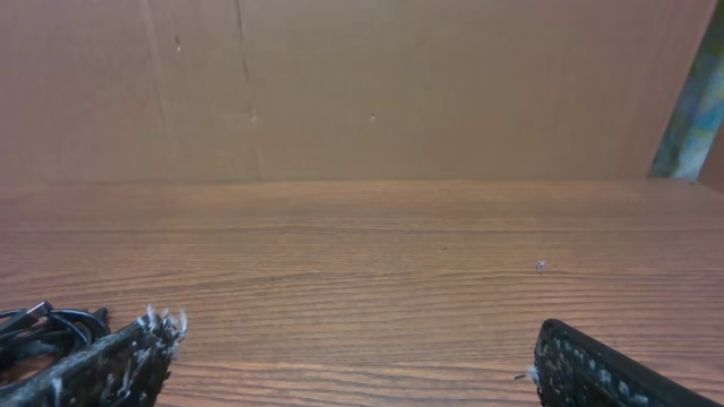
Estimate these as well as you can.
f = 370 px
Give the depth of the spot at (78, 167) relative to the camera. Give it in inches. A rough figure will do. About 25in.
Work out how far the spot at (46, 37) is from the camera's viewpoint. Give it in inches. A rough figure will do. Close to 21in.
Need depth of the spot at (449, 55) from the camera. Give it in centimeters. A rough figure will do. Somewhere near 54cm.
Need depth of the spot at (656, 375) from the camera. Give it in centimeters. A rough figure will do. It's about 6cm away.
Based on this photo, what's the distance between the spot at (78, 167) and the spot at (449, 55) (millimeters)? They're about 653mm apart.
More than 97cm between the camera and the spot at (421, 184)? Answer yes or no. No
